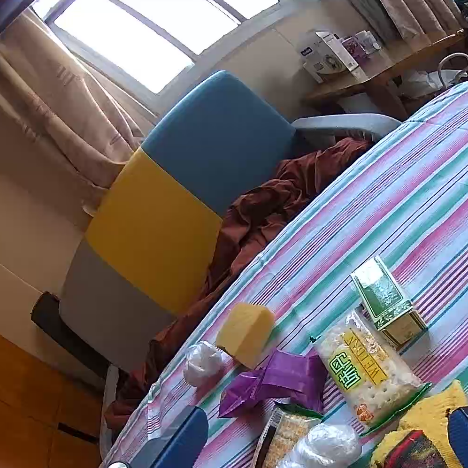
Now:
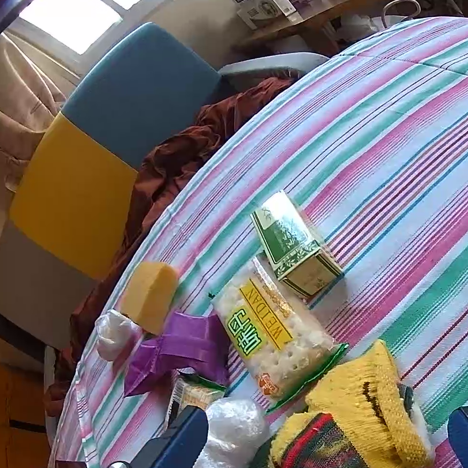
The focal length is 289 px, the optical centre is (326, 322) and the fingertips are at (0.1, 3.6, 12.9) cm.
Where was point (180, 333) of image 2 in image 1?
[282, 368]
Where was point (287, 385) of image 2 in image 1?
[380, 414]
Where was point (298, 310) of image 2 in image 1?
[392, 355]
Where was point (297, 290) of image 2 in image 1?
[391, 339]
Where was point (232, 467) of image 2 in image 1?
out of view
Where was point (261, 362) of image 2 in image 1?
[360, 395]
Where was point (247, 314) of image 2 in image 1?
[348, 356]
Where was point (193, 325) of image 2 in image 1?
[295, 362]
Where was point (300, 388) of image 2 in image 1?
[390, 417]
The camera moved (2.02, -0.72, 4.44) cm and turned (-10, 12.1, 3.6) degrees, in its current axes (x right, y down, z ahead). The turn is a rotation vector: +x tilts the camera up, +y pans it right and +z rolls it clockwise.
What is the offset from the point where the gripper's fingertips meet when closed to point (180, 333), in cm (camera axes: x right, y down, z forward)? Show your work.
Same point in image 1: (282, 368)
Lens distortion: too large to triangulate
Estimated depth ≈ 19.3 cm
Right of the camera ≈ -10.7 cm
Down from the camera ≈ 0.8 cm
Offset = (right, down, depth) - fingertips = (-10.7, 0.8, 19.3) - (0.1, 3.6, 12.9) = (-10.8, -2.8, 6.4) cm
Between the fingers? no
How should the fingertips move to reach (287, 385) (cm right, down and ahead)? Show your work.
Same point in image 1: (380, 414)
Lens distortion: too large to triangulate
Estimated depth ≈ 15.5 cm
Right of the camera = (x - centre x) * depth / focal length = (287 - 326) * 15.5 / 289 = -2.1 cm
Down from the camera = (y - centre y) * depth / focal length = (385 - 322) * 15.5 / 289 = 3.4 cm
Offset = (right, down, depth) - fingertips = (-2.1, 3.4, 15.5) - (0.1, 3.6, 12.9) = (-2.2, -0.2, 2.6) cm
Between the fingers? no
